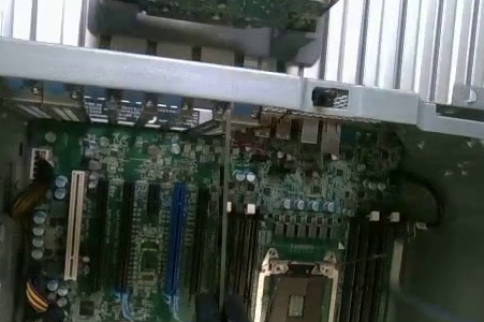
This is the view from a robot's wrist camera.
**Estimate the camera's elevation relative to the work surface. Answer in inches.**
14.4

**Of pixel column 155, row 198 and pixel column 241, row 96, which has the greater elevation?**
pixel column 241, row 96

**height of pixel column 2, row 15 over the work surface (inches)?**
0.0

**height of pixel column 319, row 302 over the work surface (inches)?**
0.6

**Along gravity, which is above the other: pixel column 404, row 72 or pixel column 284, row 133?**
pixel column 284, row 133

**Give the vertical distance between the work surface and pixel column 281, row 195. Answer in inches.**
0.7

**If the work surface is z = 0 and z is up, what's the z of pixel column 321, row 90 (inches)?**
6.6

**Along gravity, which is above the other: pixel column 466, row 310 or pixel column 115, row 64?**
pixel column 115, row 64

